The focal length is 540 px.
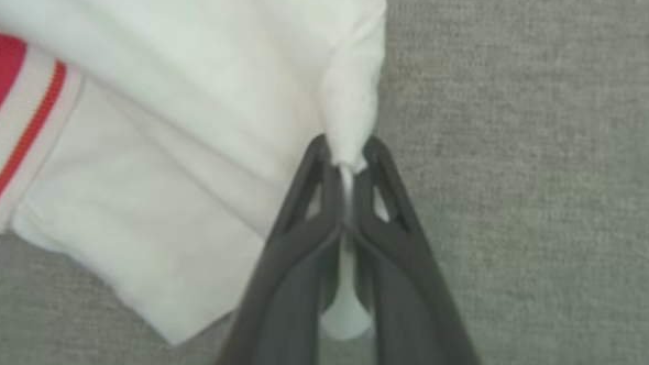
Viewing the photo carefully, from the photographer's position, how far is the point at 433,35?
124 mm

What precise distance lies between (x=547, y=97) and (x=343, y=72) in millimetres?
49

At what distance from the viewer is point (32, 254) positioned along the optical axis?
0.439 feet

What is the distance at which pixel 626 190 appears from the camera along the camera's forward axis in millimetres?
123

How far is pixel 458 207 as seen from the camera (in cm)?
12.5

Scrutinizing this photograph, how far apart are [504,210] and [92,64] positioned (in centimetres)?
9.8

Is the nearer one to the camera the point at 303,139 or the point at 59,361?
the point at 303,139

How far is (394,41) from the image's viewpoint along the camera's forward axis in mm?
124

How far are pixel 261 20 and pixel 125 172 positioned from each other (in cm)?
4.7

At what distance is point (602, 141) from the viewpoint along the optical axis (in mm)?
123

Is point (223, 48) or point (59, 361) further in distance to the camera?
point (59, 361)

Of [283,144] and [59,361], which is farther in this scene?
[59,361]

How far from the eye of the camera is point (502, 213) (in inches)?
4.91

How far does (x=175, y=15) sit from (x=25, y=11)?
1.32 inches

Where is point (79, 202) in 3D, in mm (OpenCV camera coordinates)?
(-56, 5, 127)

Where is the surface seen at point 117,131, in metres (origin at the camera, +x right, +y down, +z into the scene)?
(-0.049, -0.012, 0.127)

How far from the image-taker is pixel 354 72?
0.361 ft

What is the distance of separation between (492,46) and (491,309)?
6.0 cm

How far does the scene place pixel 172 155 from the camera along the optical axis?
123mm

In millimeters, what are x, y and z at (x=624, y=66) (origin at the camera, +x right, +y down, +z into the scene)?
(69, -27, 122)
